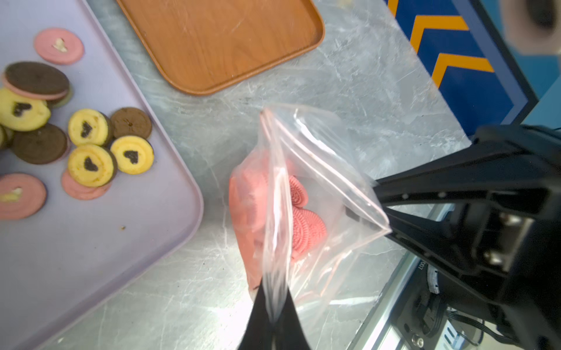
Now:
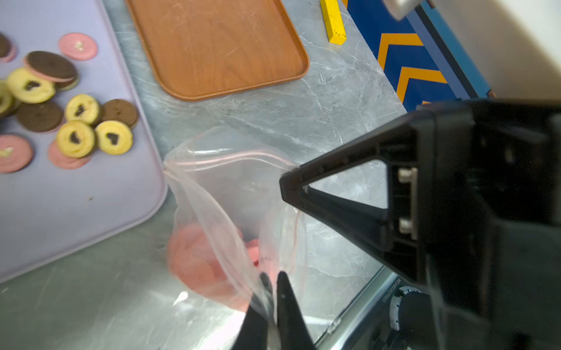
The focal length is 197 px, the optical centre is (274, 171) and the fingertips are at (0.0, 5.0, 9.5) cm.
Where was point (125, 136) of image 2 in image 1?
[145, 152]
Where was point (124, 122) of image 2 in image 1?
[139, 134]
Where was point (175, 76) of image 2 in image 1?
[180, 67]
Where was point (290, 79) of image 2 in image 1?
[306, 50]
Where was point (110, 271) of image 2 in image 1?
[162, 297]
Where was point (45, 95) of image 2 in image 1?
[41, 118]
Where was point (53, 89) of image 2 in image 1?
[48, 110]
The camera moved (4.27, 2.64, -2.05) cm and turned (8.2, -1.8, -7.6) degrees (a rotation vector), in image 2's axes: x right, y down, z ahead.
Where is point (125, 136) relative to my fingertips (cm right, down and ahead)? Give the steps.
Match in image 1: (145, 152)
Lens distortion: small
Corrected for the turn = (145, 152) rotated by (-8.2, 1.8, 7.6) degrees = (156, 164)
Disparity in x = 156 - 125 = 31 px
Pixels from centre = 156 - 274 = -118 px
Depth = (focal length * move right - pixels from centre * move ahead) / disparity = (197 * 4.27 - (-118) * (-2.05)) / 31 = (841.19 - 241.9) / 31 = 599.29 / 31 = 19.3 cm
Right of the camera: about -14.6 cm
Down from the camera: about -3.2 cm
From the fingertips = (right, down, depth) - fingertips = (-14.6, -3.2, 19.3) - (0.0, 5.0, 9.5) = (-14.6, -8.2, 9.8) cm
If I closed now, would that point be between the fingertips? no
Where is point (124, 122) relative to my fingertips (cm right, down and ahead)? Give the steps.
Match in image 1: (139, 134)
Lens distortion: small
Corrected for the turn = (139, 134) rotated by (-8.2, 1.8, 7.6) degrees = (155, 147)
Disparity in x = 155 - 124 = 31 px
Pixels from centre = 155 - 274 = -119 px
Depth = (focal length * move right - pixels from centre * move ahead) / disparity = (197 * 4.27 - (-119) * (-2.05)) / 31 = (841.19 - 243.95) / 31 = 597.24 / 31 = 19.3 cm
Right of the camera: about -14.8 cm
Down from the camera: about -4.6 cm
From the fingertips = (right, down, depth) - fingertips = (-14.8, -4.6, 19.3) - (0.0, 5.0, 9.5) = (-14.8, -9.6, 9.8) cm
If I closed now, would that point be between the fingertips? no
